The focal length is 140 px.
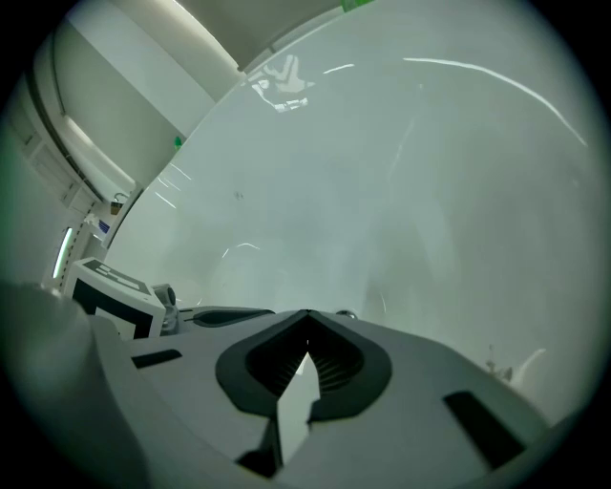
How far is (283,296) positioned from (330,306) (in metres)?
0.14

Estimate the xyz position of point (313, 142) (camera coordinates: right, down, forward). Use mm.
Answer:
(10, -141, 182)

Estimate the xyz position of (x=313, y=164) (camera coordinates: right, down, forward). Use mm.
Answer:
(11, -122, 212)

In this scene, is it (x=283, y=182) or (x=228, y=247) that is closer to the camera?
(x=283, y=182)

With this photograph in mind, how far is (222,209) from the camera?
0.45m

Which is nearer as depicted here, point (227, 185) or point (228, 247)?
point (227, 185)

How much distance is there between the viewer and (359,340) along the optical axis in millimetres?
61

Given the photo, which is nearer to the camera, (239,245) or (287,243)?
(287,243)

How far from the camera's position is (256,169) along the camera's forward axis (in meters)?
0.27

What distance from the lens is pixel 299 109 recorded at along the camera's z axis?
5.87 inches

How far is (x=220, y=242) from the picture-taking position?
0.60 m

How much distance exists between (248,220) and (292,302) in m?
0.29

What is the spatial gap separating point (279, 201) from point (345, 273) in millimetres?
227

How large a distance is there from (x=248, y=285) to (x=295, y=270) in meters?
0.20

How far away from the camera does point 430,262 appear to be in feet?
0.59

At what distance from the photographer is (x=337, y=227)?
1.005 feet

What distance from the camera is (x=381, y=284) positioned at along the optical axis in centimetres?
25.8
